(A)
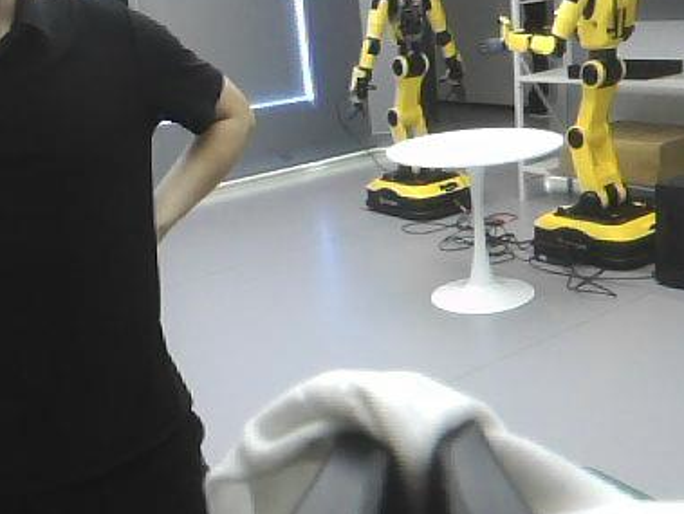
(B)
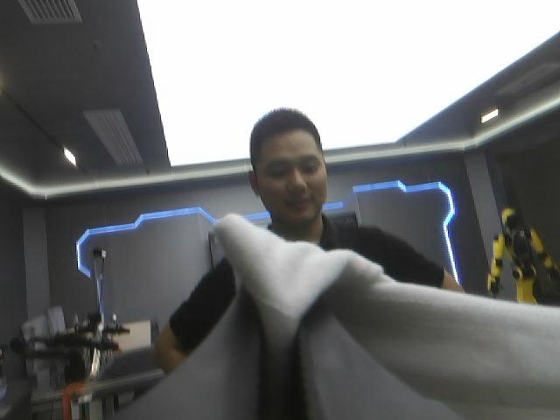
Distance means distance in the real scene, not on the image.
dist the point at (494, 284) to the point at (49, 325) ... 4.60 metres
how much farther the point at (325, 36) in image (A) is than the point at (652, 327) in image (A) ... 2.59 metres
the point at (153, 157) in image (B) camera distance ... 4.41 metres
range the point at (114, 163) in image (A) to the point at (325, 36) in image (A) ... 5.25 metres
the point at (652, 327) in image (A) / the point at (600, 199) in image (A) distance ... 0.96 metres
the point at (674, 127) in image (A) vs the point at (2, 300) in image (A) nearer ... The point at (2, 300) in image (A)
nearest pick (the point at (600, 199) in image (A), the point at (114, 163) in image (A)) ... The point at (114, 163) in image (A)
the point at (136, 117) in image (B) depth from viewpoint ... 3.37 metres
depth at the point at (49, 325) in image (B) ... 4.68 metres
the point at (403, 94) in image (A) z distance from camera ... 5.03 metres
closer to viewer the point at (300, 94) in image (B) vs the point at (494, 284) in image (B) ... The point at (300, 94) in image (B)
